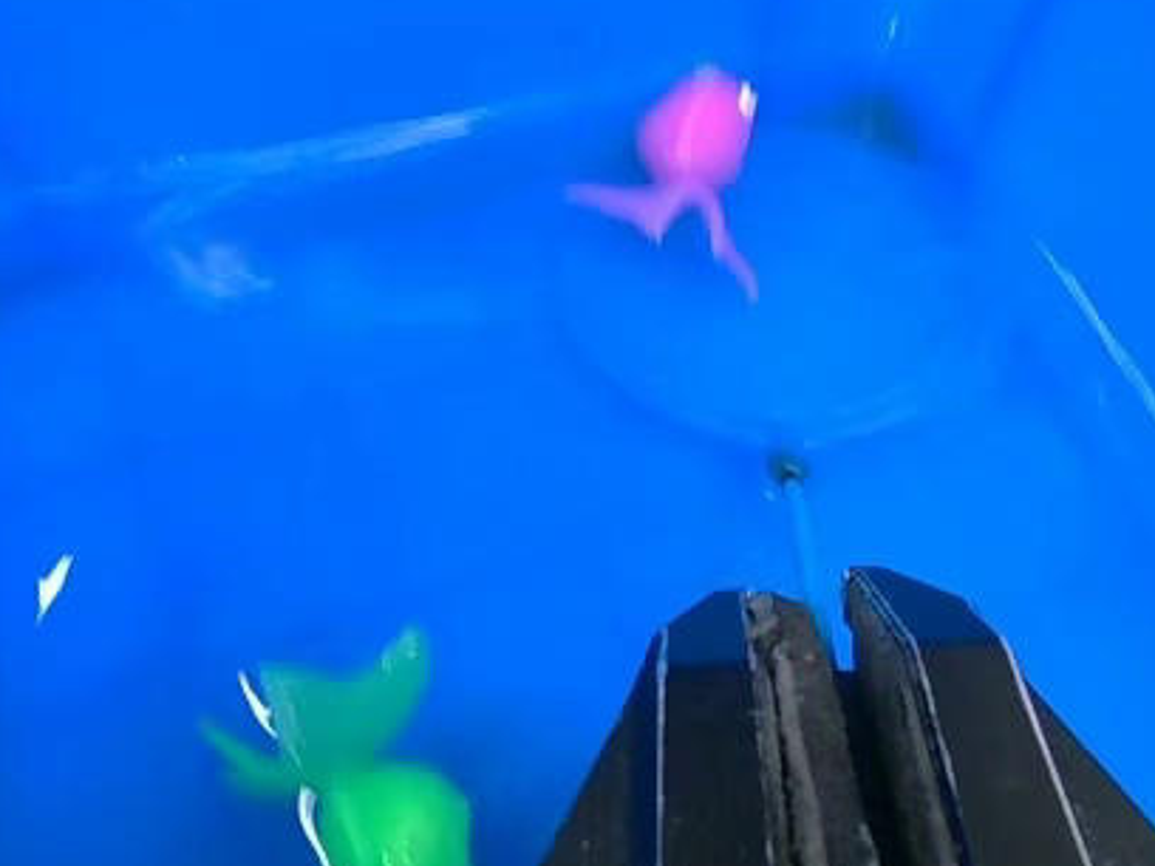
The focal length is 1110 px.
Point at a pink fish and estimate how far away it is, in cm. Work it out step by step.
Location: (689, 148)
Edge pixels: (673, 226), (749, 87)
Span in the image = √((749 − 673)² + (226 − 87)²) = 158 px
Physical span ≈ 2.5 cm
Depth = focal length × physical span ÷ span in the image = 1110 × 2.5 ÷ 158 = 17.6 cm
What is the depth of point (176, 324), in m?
0.170
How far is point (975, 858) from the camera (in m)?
0.060
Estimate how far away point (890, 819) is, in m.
0.068
